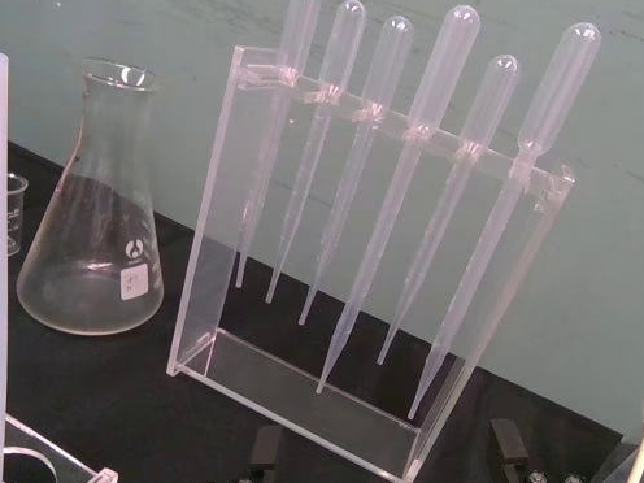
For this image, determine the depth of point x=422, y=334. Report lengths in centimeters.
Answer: 68.3 cm
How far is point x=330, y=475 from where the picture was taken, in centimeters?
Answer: 27.4 cm
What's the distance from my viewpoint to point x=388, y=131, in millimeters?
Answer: 229 mm
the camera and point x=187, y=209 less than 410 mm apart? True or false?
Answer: false
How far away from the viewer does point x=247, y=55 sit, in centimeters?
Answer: 23.5 cm
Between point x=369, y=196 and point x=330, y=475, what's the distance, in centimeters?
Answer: 42.6 cm
